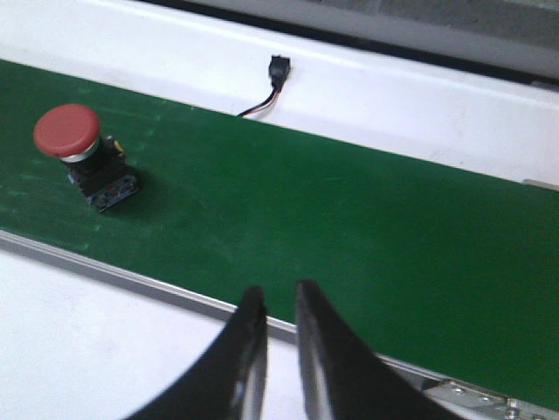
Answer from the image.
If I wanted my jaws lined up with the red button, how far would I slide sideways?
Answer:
12.2 centimeters to the left
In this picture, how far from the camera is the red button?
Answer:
24.7 centimeters
